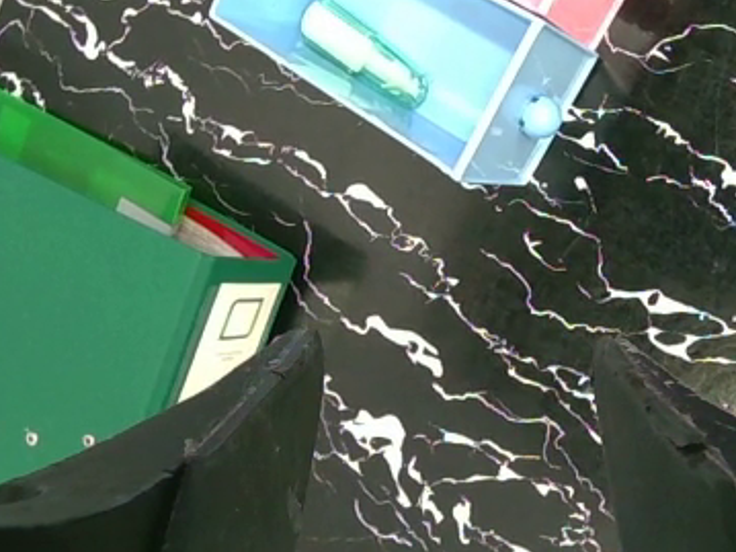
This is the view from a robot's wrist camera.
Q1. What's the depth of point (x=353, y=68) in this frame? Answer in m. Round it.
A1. Approx. 0.42m

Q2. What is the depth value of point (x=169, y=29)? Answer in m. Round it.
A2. Approx. 0.52m

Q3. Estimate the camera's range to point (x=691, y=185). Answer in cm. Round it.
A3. Approx. 35cm

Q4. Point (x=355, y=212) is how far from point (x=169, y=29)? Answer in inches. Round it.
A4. Approx. 7in

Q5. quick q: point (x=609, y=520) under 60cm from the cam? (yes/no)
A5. Yes

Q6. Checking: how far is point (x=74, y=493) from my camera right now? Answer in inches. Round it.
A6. Approx. 3in

